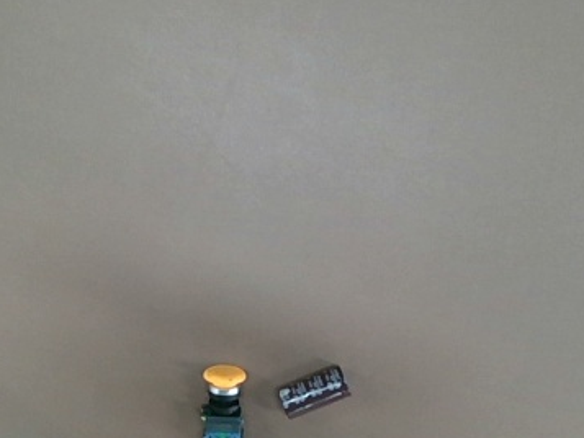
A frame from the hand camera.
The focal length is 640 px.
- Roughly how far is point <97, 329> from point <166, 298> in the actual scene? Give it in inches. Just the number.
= 2.8
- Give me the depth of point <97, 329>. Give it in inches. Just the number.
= 22.8
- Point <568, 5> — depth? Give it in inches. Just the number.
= 23.1
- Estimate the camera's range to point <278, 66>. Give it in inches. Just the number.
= 22.7
